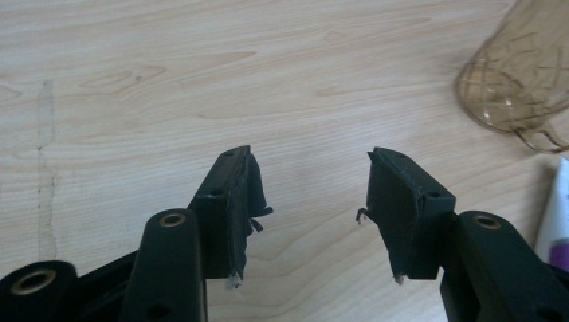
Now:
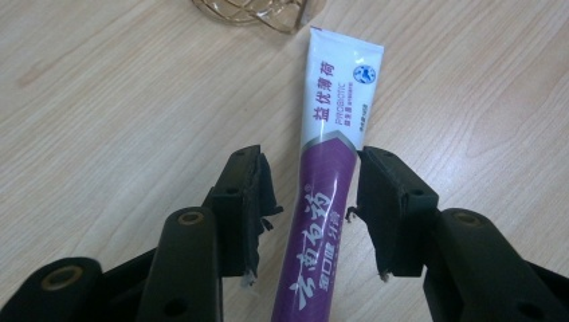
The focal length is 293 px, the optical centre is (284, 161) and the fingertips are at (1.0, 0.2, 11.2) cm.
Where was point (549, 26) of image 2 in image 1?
out of view
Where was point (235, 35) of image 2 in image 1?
[485, 134]
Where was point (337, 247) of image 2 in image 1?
out of view
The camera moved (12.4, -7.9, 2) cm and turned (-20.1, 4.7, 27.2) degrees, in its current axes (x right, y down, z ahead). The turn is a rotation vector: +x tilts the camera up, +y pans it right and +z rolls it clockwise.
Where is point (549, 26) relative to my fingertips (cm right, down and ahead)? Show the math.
Same point in image 1: out of view, so can't triangulate
Depth ≈ 18.7 cm
Right of the camera ≈ 17.1 cm
Down from the camera ≈ -8.7 cm
Offset = (right, down, depth) - fingertips = (17.1, -8.7, 18.7) - (1.0, 0.2, 11.2) = (16.1, -8.9, 7.5) cm
Between the fingers? no
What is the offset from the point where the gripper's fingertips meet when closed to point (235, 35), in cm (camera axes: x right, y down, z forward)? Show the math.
Same point in image 1: (485, 134)
Lens distortion: small
Without the rotation = (485, 134) rotated by (20.1, -4.7, -27.2) degrees = (417, -68)
Disparity in x = 417 - 235 = 182 px
Pixels from centre = 417 - 284 = 133 px
Depth = (focal length · move right - pixels from centre · move ahead) / disparity = (293 · 12.4 - 133 · 2) / 182 = (3633.2 - 266) / 182 = 3367.2 / 182 = 18.5 cm
Right of the camera = (x - centre x) · depth / focal length = (235 - 284) · 18.5 / 293 = -3.1 cm
Down from the camera = (y - centre y) · depth / focal length = (35 - 161) · 18.5 / 293 = -8.0 cm
Offset = (right, down, depth) - fingertips = (-3.1, -8.0, 18.5) - (1.0, 0.2, 11.2) = (-4.1, -8.2, 7.3) cm
Between the fingers? no
